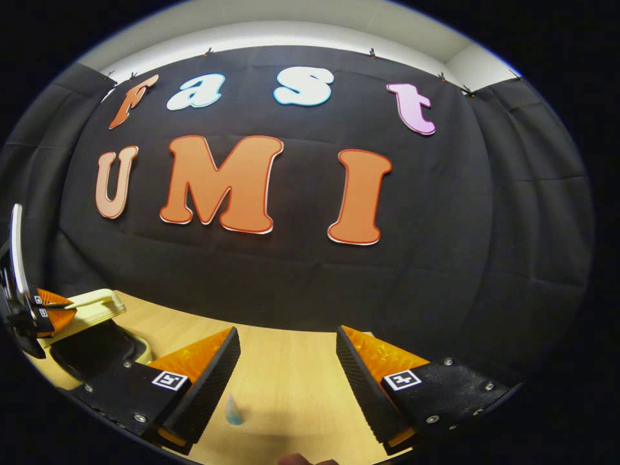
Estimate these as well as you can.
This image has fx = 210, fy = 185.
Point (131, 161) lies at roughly 47.6 cm from the camera.
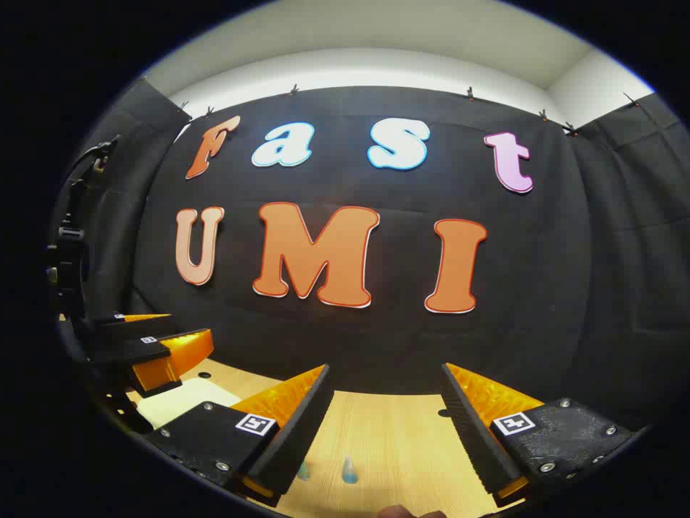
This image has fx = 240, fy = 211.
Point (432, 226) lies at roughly 59.0 cm from the camera.
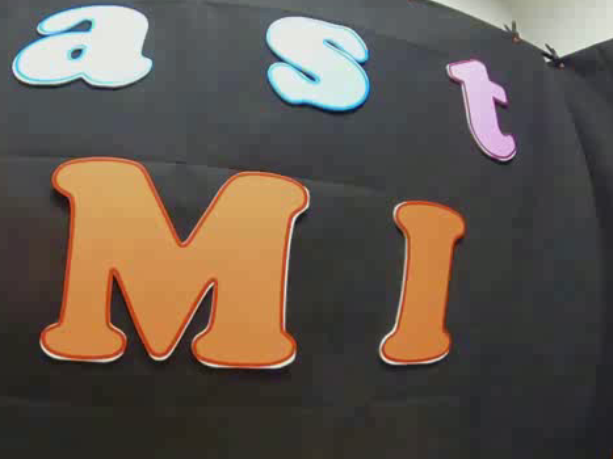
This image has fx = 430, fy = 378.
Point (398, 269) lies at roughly 73.8 cm from the camera.
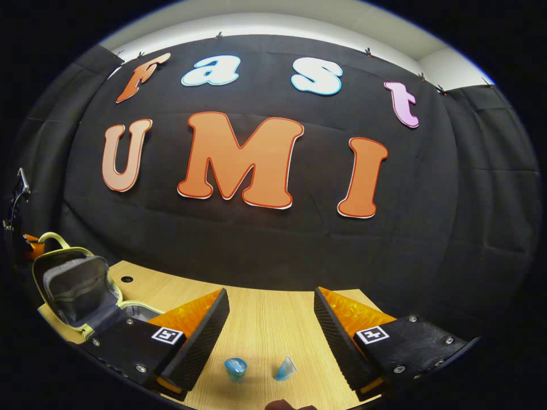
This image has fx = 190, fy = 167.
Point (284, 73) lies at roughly 47.4 cm from the camera.
